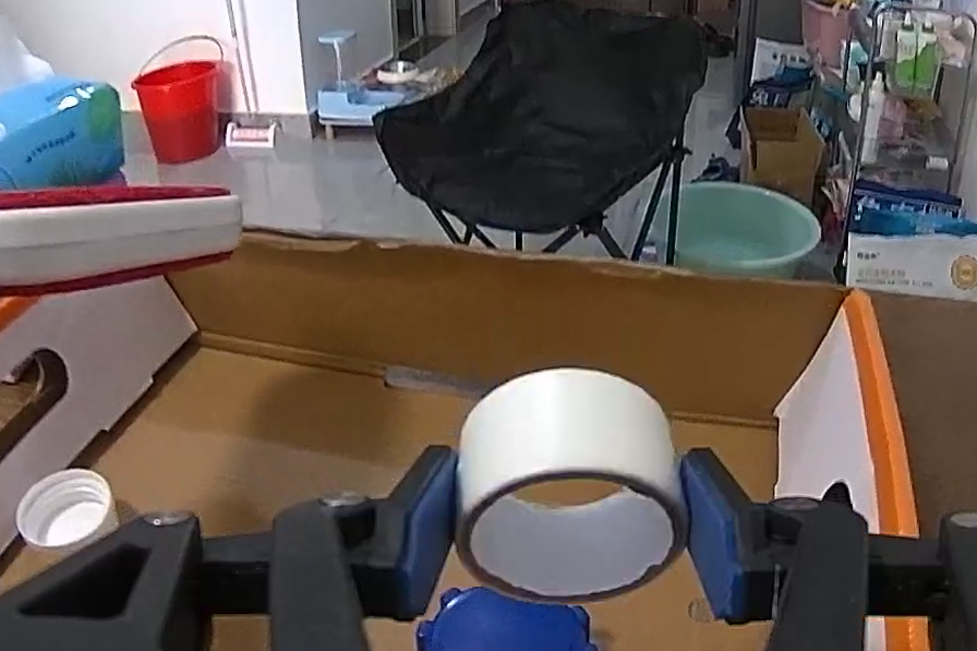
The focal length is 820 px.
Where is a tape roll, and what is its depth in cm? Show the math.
Location: (558, 424)
Edges: (458, 486), (679, 486)
Span in the image = 679 - 458 = 221 px
Real span ≈ 3.6 cm
Depth = focal length × real span / span in the image = 820 × 3.6 / 221 = 13.4 cm
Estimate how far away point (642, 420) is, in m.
0.139
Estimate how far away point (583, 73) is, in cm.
159.9
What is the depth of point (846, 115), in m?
1.992
